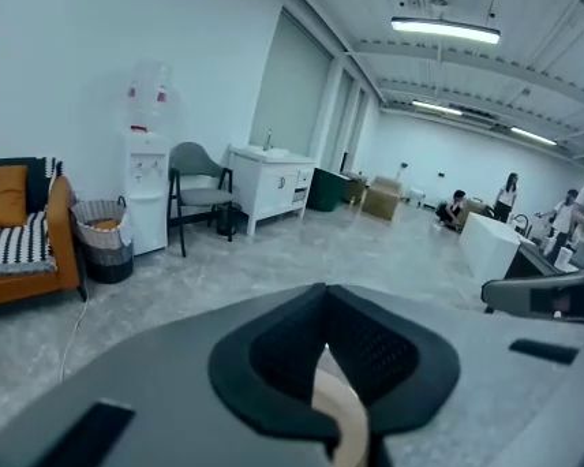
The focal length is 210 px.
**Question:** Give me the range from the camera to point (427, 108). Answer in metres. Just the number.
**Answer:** 3.672

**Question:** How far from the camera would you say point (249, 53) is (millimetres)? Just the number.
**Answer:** 1495

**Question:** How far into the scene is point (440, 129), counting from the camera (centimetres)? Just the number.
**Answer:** 385.8

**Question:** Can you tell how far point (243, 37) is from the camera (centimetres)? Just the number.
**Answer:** 135.6

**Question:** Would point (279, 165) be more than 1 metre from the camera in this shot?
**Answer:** Yes

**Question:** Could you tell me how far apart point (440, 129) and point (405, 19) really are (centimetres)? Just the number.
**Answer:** 373.7

